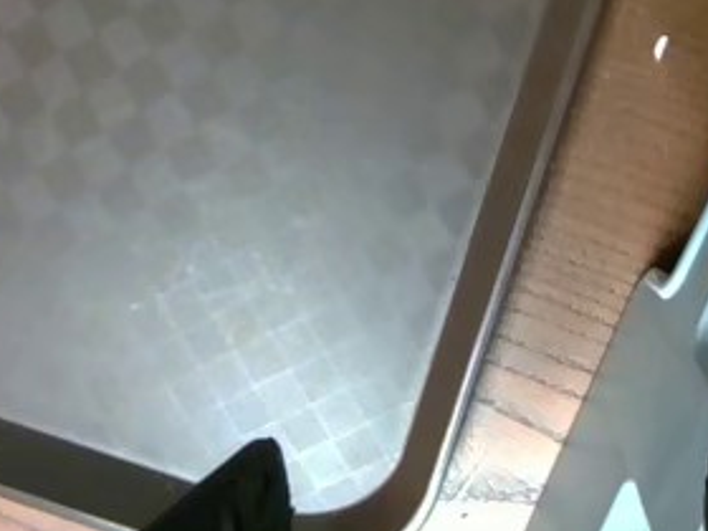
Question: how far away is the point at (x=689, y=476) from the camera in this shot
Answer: Approx. 5.9 in

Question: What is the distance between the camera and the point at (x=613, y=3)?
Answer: Approx. 8.3 in

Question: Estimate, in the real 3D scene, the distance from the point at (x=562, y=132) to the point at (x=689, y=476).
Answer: Approx. 4.1 in

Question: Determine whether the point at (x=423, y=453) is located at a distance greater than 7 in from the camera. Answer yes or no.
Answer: Yes

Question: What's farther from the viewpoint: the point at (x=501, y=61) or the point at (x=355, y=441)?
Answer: The point at (x=355, y=441)

